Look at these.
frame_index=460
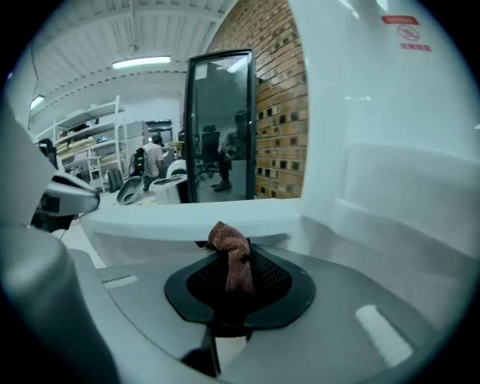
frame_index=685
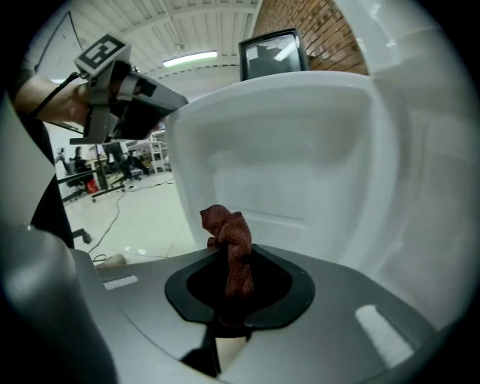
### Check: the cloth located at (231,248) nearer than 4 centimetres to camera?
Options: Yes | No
No

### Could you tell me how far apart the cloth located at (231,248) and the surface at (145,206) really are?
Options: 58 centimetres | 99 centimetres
99 centimetres

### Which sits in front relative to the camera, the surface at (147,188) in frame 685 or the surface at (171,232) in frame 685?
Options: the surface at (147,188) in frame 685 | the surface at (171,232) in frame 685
the surface at (171,232) in frame 685

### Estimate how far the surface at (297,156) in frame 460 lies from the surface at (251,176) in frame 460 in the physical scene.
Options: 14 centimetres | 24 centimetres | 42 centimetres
24 centimetres

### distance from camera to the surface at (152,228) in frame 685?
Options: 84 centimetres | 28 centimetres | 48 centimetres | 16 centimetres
48 centimetres

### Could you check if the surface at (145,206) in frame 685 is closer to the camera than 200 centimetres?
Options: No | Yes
Yes

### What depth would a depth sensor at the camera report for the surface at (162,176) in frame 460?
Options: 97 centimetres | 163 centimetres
163 centimetres

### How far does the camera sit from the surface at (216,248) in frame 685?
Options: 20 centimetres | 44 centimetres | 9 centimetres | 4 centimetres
9 centimetres

